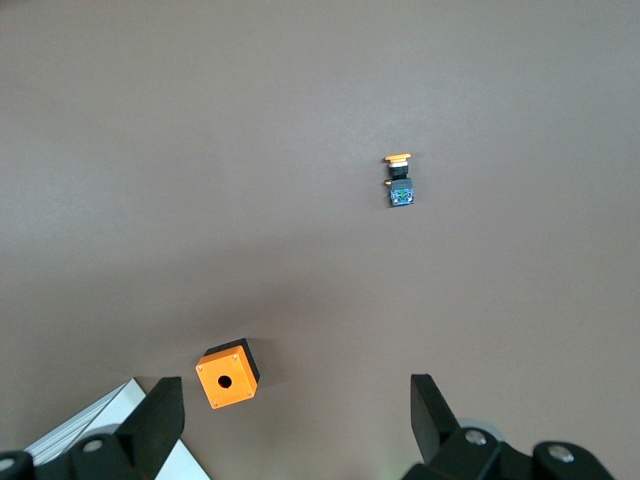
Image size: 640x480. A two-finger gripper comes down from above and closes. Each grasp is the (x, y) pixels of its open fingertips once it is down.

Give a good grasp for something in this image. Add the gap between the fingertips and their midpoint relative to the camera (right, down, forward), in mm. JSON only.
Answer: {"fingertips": [[380, 182], [415, 178]], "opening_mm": 56, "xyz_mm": [118, -95, 604]}

